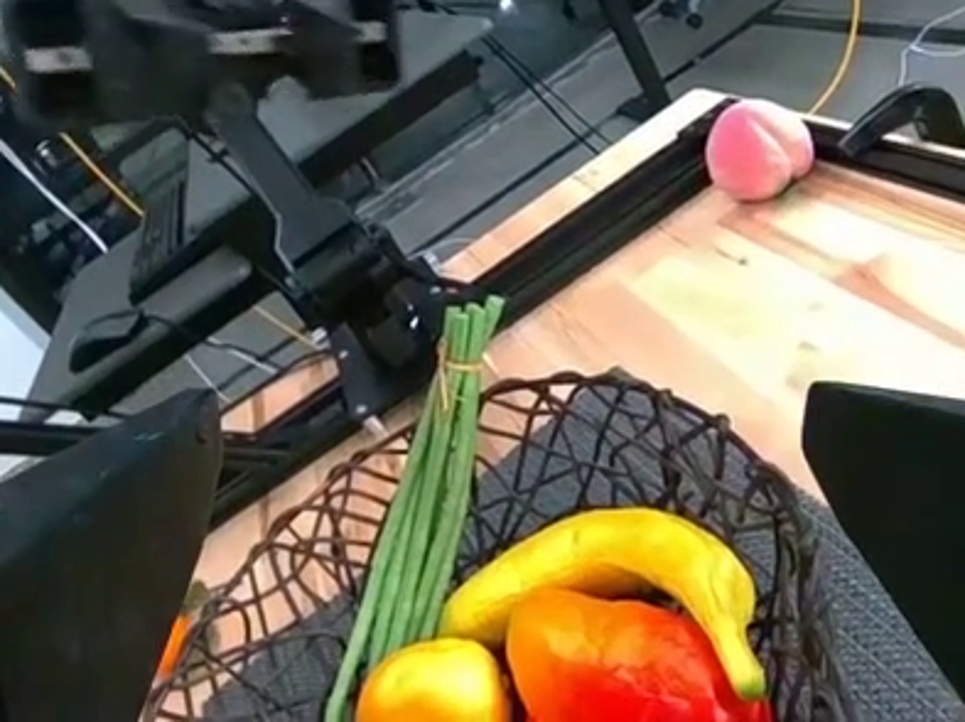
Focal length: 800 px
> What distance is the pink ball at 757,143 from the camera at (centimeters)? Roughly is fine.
I'd say 61 cm.
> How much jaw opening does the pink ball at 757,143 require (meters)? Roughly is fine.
About 0.08 m.
